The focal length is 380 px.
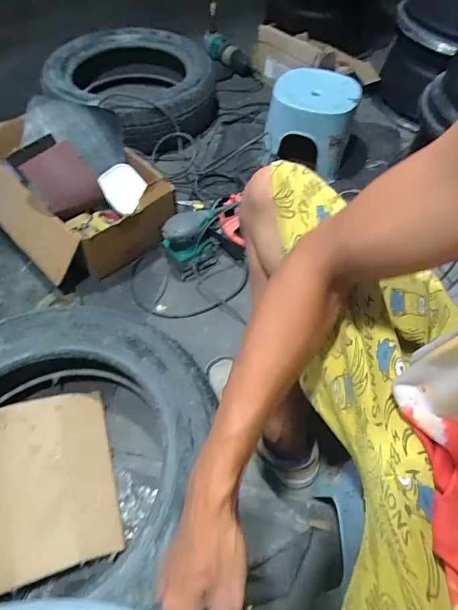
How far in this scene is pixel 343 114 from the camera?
1000 mm

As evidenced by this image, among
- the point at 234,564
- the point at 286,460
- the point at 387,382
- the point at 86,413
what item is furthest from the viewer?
the point at 86,413

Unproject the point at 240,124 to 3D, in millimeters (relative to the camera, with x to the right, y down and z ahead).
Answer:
(39, -604, 1278)

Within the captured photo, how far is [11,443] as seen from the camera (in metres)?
0.64

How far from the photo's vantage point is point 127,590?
466 mm

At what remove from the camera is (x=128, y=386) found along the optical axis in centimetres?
73.1

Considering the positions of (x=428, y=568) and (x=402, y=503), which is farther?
(x=402, y=503)

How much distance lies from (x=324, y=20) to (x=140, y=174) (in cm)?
103.8

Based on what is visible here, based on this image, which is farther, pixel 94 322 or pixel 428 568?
pixel 94 322

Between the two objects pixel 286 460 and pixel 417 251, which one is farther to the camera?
pixel 286 460

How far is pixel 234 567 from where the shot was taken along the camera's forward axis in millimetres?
307

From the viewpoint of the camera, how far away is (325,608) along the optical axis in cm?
56.8

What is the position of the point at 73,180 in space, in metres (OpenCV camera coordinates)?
(-0.352, -0.281, 0.866)

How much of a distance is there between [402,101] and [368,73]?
0.24 metres

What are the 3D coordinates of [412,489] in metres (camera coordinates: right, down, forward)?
(0.152, 0.153, 0.317)

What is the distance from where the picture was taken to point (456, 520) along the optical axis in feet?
0.94

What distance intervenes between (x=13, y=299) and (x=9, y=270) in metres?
0.10

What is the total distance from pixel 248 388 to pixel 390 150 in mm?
1185

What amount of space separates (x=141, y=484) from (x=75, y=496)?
0.341 feet

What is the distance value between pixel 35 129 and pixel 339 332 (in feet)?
3.19

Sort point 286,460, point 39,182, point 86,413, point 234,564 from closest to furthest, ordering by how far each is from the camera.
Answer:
point 234,564, point 286,460, point 86,413, point 39,182

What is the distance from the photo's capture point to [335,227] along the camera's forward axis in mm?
324

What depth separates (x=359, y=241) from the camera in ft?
0.95
